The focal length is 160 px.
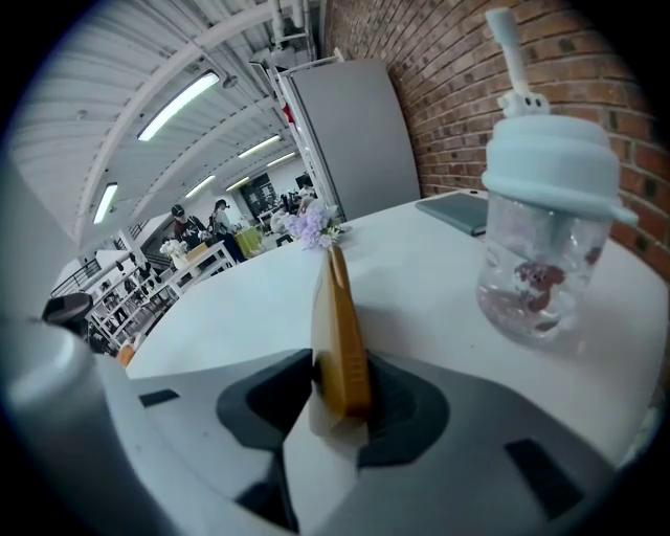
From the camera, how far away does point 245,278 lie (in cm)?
39.7

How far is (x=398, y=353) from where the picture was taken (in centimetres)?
12.2

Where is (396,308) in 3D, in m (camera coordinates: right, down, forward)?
(0.066, 0.040, 0.163)

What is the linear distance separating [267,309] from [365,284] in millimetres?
162

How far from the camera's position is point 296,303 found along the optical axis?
23.2cm

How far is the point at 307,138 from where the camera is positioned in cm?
65.4

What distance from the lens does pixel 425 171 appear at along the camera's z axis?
78.9cm

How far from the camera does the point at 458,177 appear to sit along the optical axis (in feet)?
1.89

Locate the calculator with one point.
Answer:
[340,336]

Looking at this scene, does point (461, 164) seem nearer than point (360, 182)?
Yes

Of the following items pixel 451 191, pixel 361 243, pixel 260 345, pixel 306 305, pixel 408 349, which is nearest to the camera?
pixel 408 349

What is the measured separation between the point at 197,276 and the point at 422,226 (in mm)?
2255

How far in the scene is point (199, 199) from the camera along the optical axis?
3.72 m

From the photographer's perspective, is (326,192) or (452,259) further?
(326,192)

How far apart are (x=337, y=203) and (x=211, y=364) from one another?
0.86 metres

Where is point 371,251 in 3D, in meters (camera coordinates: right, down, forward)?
(0.065, -0.036, 0.283)

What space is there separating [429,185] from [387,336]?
1.03 meters

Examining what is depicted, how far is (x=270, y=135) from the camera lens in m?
3.45
